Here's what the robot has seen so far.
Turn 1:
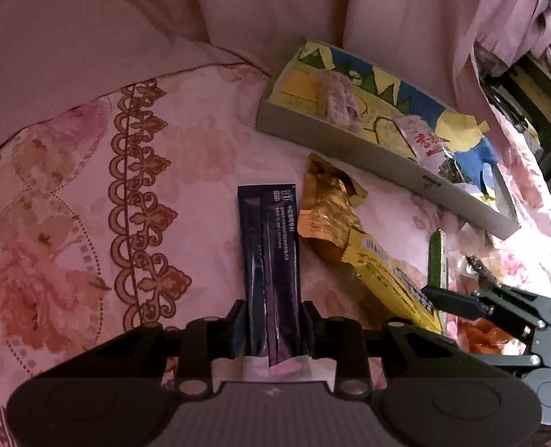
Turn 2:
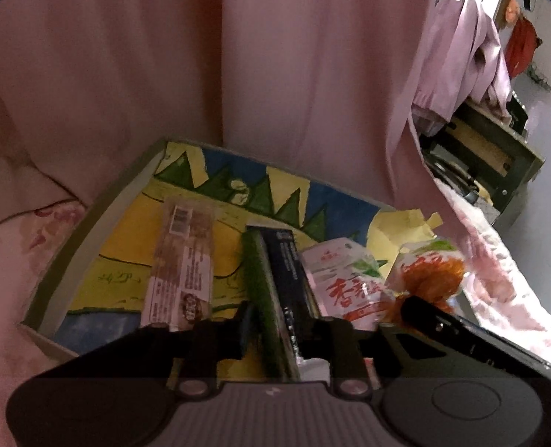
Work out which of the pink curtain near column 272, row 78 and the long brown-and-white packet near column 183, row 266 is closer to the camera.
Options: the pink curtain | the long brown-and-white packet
the long brown-and-white packet
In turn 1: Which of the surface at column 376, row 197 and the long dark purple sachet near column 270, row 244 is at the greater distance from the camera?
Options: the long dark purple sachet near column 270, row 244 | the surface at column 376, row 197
the surface at column 376, row 197
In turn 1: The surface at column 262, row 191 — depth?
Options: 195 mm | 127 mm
195 mm
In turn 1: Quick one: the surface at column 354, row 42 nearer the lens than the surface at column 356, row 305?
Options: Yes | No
No
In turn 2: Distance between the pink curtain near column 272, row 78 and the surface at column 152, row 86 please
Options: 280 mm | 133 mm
133 mm
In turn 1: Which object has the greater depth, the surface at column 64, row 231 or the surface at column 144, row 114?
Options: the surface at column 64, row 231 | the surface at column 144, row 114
the surface at column 144, row 114
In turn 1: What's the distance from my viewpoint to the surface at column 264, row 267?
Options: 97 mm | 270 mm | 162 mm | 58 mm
162 mm
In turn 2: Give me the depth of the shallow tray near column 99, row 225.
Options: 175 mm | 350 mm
175 mm
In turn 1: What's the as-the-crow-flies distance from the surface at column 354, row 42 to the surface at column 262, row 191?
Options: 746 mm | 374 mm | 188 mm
374 mm
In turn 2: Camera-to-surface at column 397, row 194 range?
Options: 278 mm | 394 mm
394 mm
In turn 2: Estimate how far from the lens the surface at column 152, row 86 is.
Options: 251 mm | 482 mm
251 mm
